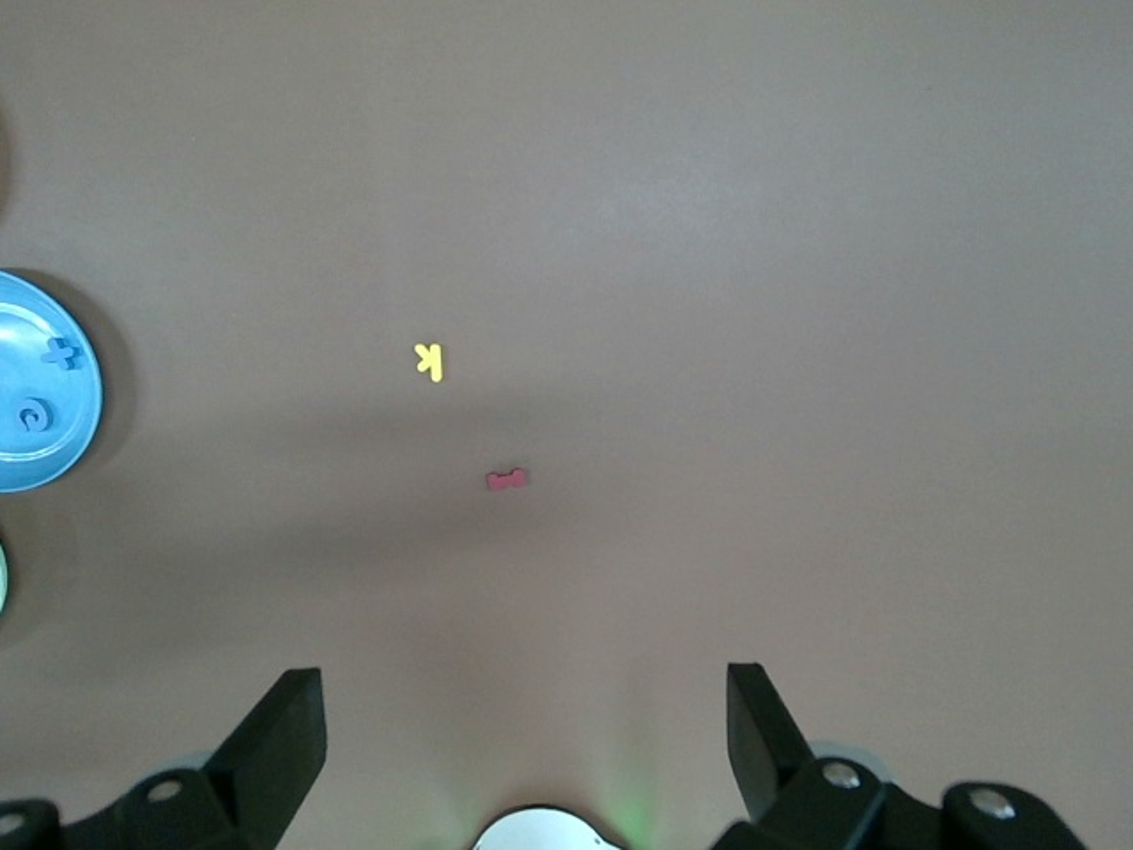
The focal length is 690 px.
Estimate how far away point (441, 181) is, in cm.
58.9
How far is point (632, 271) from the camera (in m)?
0.607
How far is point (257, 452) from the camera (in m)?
0.633
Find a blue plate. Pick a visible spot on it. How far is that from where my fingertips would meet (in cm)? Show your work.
Where the fingertips would meet: at (524, 677), depth ~ 16.4 cm
Blue plate: at (48, 367), depth ~ 60.9 cm
Forward = object depth - fingertip depth = 60.9 - 16.4 = 44.5 cm
Right of the fingertips ~ -45.7 cm
Down from the fingertips ~ -11.4 cm
Distance = sqrt(forward**2 + right**2 + down**2) = sqrt(44.5**2 + (-45.7)**2 + (-11.4)**2) = 64.8 cm
